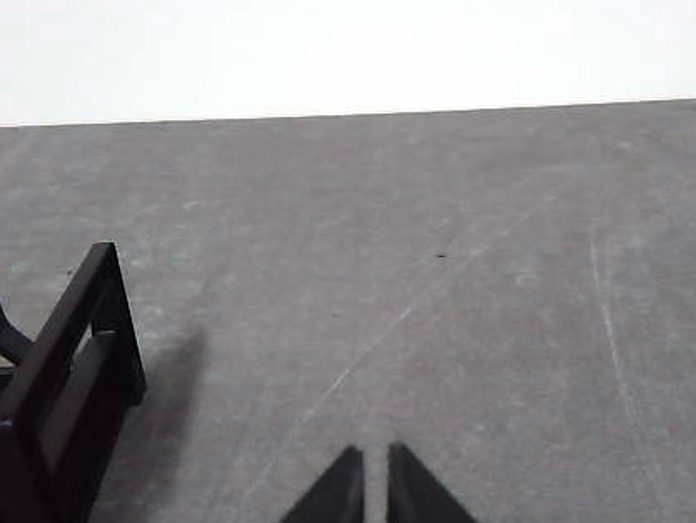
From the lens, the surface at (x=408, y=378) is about 35.6cm away.
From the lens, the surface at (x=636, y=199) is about 52.8cm away.
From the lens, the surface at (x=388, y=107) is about 72.2cm away.
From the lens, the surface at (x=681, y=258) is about 45.1cm away.
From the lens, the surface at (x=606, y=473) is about 29.5cm away.
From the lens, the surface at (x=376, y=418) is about 33.1cm away.
